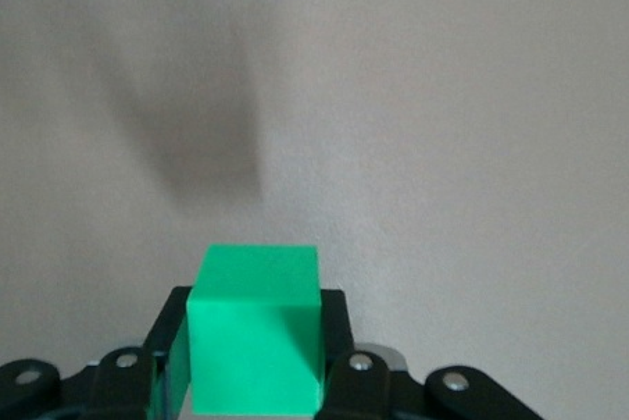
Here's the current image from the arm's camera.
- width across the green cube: 32 mm
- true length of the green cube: 46 mm
